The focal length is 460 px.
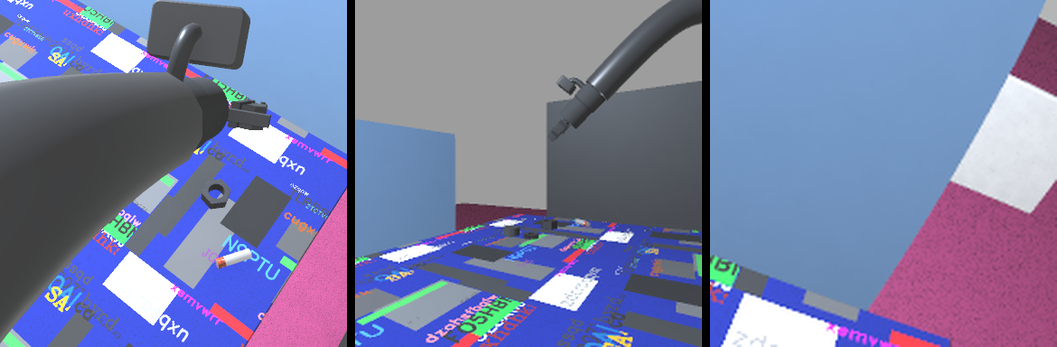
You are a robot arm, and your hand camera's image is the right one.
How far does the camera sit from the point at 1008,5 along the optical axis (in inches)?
20.44

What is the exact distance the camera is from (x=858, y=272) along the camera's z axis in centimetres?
86.8

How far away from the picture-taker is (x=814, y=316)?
1.267 feet

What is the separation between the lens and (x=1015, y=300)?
145.2cm

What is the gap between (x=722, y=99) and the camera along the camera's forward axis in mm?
656

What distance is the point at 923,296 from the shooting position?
1331mm

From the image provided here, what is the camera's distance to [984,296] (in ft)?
4.65
